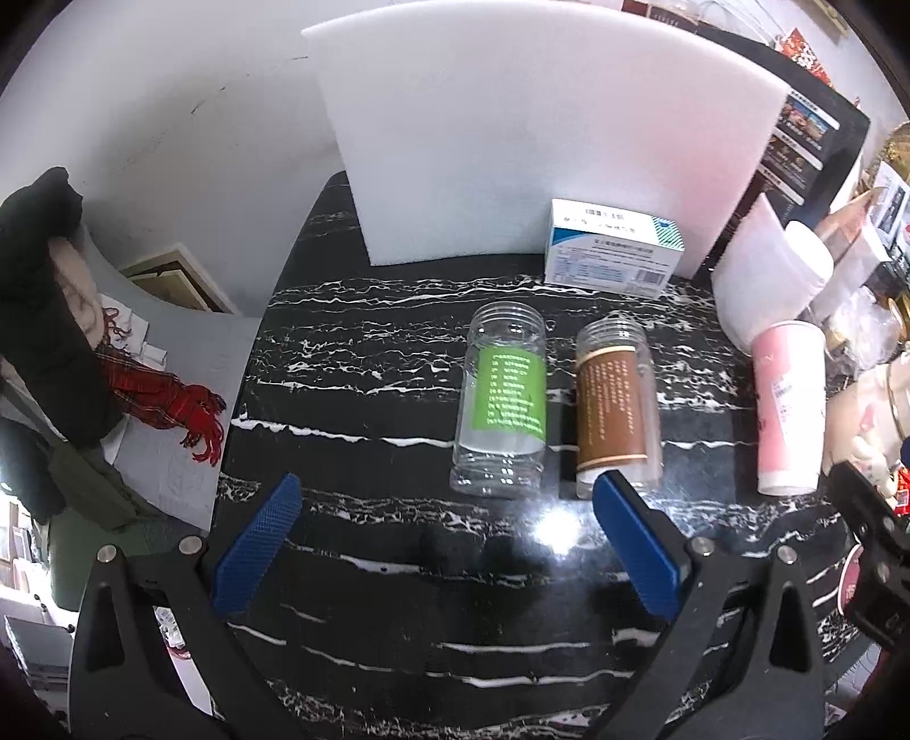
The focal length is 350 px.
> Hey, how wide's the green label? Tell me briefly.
Approximately 4.5 centimeters.
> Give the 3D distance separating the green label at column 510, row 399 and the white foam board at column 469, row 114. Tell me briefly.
Roughly 20.8 centimeters in a straight line.
